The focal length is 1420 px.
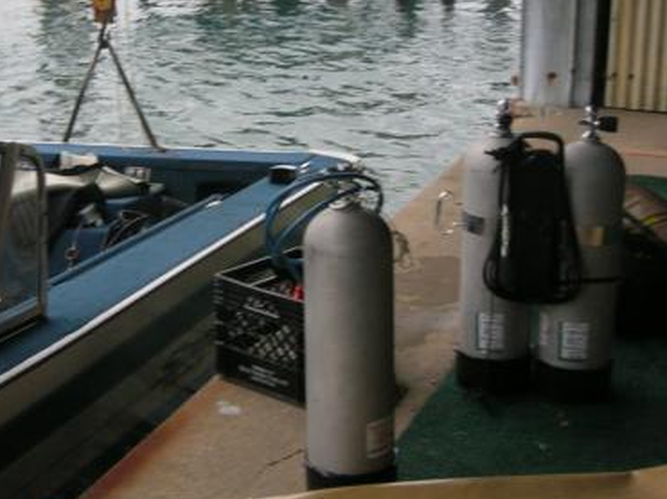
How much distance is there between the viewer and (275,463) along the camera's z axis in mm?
4350

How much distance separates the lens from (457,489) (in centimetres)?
342

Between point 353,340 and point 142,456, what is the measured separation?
96 centimetres

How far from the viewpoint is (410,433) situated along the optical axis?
448 cm

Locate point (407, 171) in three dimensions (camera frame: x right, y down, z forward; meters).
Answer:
(0.77, -0.82, 14.92)

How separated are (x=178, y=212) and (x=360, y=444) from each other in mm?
2578

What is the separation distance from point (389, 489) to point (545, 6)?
5.99 metres

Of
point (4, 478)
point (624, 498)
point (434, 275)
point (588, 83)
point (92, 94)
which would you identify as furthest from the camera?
point (92, 94)

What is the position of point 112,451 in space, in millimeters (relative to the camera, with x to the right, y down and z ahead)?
(-765, 698, 4917)

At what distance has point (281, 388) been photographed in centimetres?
476

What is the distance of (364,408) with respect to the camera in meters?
3.82

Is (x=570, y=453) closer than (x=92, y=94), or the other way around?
(x=570, y=453)

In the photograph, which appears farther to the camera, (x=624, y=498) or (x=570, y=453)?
(x=570, y=453)

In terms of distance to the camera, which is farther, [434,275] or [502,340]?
[434,275]

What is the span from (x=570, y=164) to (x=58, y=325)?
5.61ft

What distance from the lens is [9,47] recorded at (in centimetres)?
2232

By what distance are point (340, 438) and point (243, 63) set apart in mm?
17416

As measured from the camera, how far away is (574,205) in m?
4.38

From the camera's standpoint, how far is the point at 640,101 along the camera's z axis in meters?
9.09

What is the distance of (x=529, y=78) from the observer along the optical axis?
9074mm

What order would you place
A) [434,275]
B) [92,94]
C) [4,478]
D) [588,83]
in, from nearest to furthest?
[4,478] < [434,275] < [588,83] < [92,94]

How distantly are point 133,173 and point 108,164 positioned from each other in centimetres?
18

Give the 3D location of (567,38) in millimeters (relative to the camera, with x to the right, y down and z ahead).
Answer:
(1458, -1322, 8907)
